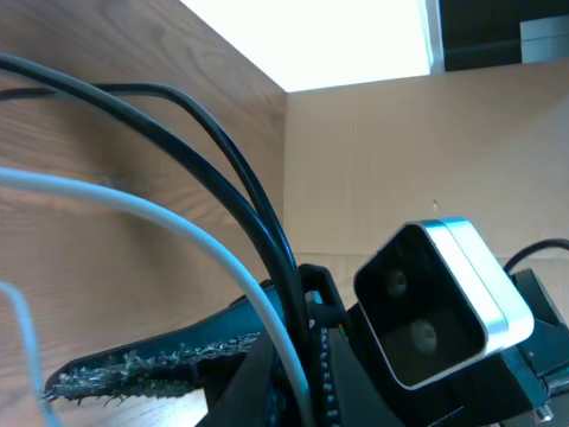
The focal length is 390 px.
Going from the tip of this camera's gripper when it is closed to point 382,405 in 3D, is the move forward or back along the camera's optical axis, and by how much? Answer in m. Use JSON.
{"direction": "back", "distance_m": 0.036}

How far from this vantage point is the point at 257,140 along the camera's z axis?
85.6 centimetres

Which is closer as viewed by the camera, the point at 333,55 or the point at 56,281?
the point at 56,281

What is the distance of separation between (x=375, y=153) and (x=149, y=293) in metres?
0.583

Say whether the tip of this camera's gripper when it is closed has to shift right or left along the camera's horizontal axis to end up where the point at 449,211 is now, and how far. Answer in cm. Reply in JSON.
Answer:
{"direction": "right", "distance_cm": 35.6}

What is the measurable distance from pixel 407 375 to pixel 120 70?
521 mm

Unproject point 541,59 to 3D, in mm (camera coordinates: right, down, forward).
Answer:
(539, -323, 775)

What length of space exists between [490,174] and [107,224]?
72.6 centimetres

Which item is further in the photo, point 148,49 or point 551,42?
point 551,42

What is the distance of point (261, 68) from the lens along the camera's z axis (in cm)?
85.7

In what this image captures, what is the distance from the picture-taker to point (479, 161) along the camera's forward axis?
798 mm

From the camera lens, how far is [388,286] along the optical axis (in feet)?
0.424

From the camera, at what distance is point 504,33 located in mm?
767

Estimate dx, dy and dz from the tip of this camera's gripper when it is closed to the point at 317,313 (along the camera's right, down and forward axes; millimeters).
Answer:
(10, 8, 67)

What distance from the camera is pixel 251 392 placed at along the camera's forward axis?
0.064 m

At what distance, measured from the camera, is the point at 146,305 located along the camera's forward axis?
0.554m

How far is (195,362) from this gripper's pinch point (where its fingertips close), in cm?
5.7

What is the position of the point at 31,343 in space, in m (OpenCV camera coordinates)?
(-0.260, 0.134, 0.406)

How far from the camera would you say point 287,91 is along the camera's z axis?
0.998 m

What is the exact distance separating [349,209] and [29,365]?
676 millimetres

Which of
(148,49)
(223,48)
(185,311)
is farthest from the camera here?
(223,48)

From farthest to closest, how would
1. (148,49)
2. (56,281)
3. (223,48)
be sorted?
(223,48) → (148,49) → (56,281)

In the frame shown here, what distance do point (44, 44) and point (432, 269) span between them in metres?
0.472

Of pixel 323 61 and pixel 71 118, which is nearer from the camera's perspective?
pixel 71 118

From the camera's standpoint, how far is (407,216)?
85.5 cm

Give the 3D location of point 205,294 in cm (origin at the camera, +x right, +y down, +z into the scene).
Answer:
(-13.6, 14.2, 68.0)

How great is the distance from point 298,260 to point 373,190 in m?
0.252
